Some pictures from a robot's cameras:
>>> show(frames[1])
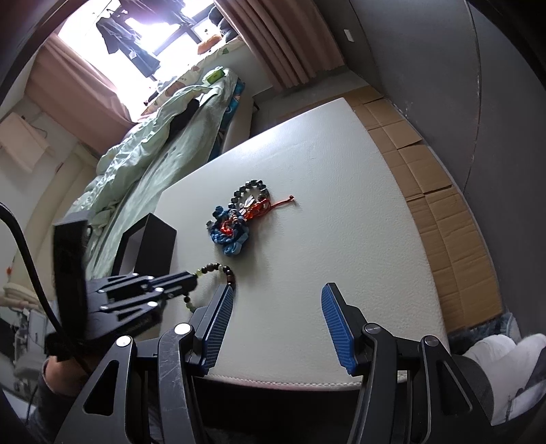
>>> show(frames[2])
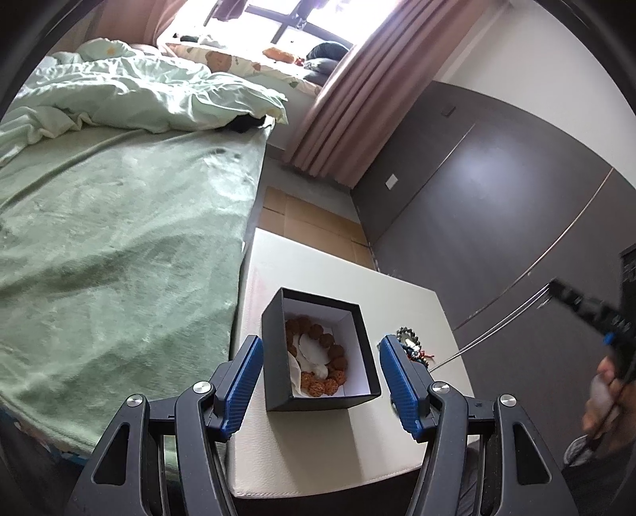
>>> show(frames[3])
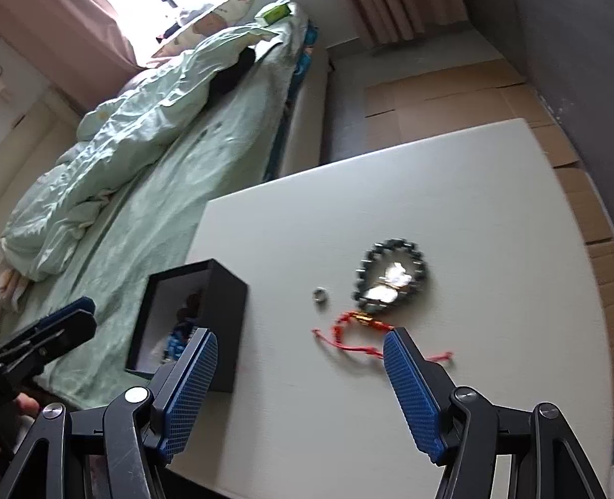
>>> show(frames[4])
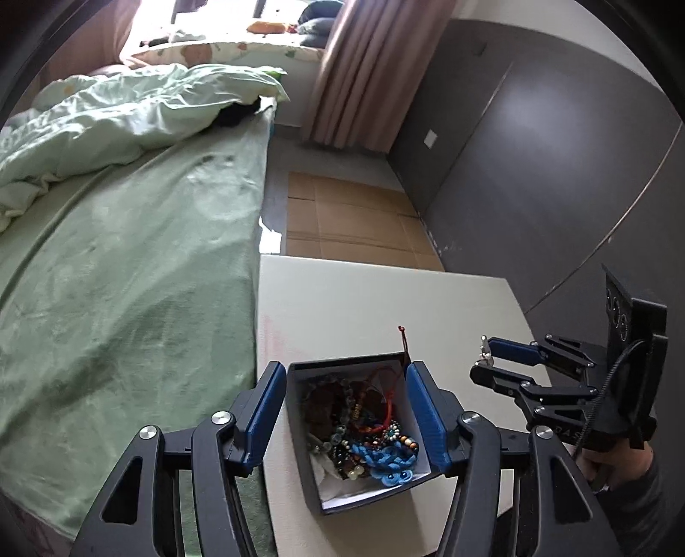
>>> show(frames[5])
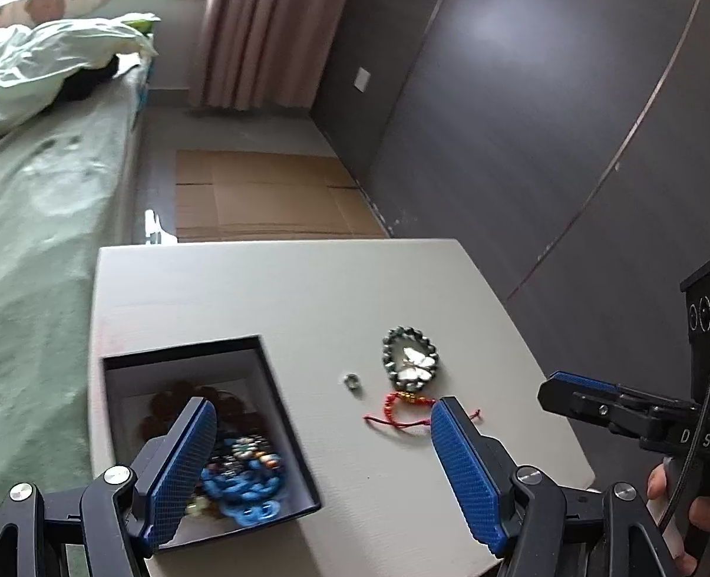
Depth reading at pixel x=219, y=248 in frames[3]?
Maybe 14.9 inches.
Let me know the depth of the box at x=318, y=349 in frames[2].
I'd say 11.4 inches.
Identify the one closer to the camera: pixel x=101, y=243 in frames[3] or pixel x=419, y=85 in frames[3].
Going with pixel x=101, y=243 in frames[3].
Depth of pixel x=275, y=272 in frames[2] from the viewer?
13.4 inches, roughly.
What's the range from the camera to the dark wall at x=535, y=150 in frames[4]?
Close to 24.2 inches.
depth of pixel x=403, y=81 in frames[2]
Its depth is about 46.8 inches.
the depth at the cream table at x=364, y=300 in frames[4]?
Approximately 12.5 inches.
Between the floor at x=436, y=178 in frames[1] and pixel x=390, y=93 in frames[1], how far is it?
Somewhere around 21.7 inches.
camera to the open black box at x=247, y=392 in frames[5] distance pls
It's 9.4 inches away.
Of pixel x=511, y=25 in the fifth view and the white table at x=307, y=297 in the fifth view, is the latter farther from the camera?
No.
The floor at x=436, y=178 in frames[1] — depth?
Around 21.9 inches.
